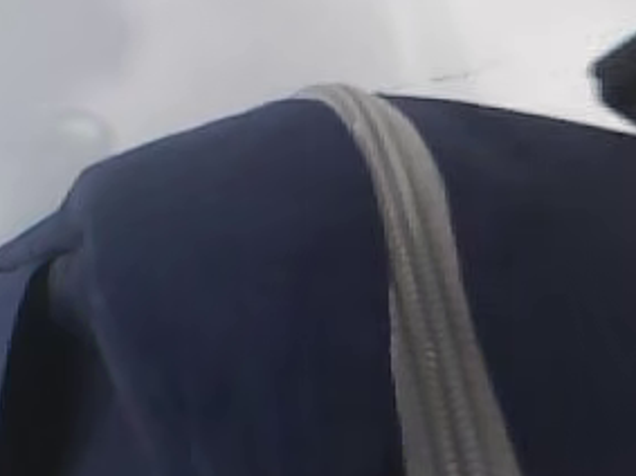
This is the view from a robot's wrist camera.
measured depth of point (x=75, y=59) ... 13.8 inches
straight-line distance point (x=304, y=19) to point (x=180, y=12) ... 1.6 inches
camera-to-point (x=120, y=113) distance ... 13.8 inches
